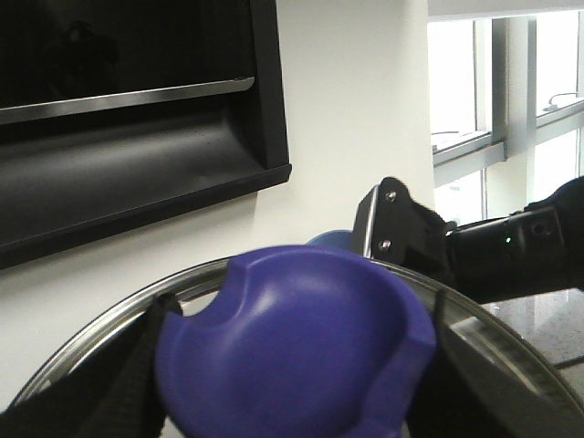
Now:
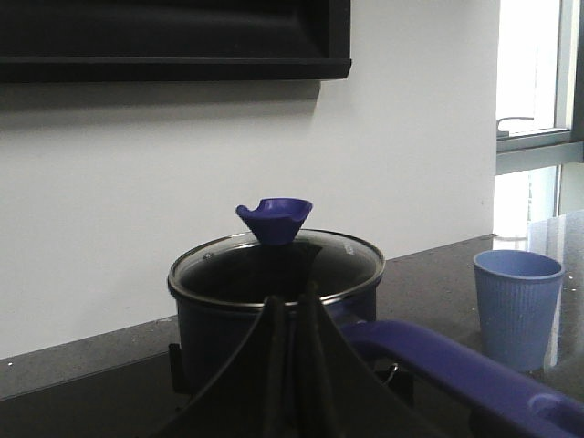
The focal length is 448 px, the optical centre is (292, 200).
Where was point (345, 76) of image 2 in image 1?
[286, 180]
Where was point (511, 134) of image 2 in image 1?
[439, 147]
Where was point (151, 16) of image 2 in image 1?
[56, 168]
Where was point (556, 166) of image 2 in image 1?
[480, 170]
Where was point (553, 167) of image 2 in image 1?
[478, 171]
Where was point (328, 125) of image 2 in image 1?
[273, 220]
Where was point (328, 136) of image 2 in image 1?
[273, 231]
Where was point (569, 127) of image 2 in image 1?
[490, 130]
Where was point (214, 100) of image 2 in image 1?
[144, 229]
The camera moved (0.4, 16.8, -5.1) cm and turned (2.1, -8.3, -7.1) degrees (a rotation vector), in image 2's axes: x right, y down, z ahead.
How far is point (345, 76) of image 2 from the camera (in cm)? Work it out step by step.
Same point in image 1: (286, 180)
Lens distortion: small
Corrected for the turn = (286, 180) rotated by (-2.1, 8.3, 7.1) degrees = (353, 200)
Parallax in y = 200 − 76 = 124 px
Pixels from centre = 200 − 200 = 0 px
Depth = (focal length × move down − pixels from centre × move ahead) ÷ parallax = (448 × 16.8 − 0 × (-5.1)) ÷ 124 = (7526.4 − 0) ÷ 124 = 7526.4 ÷ 124 = 60.7 cm
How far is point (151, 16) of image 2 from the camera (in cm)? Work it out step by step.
Same point in image 1: (56, 168)
Lens distortion: small
Corrected for the turn = (56, 168) rotated by (-2.1, 8.3, 7.1) degrees = (138, 163)
Parallax in y = 163 − 16 = 147 px
Pixels from centre = 163 − 200 = -37 px
Depth = (focal length × move down − pixels from centre × move ahead) ÷ parallax = (448 × 16.8 − (-37) × (-5.1)) ÷ 147 = (7526.4 − 188.7) ÷ 147 = 7337.7 ÷ 147 = 49.9 cm
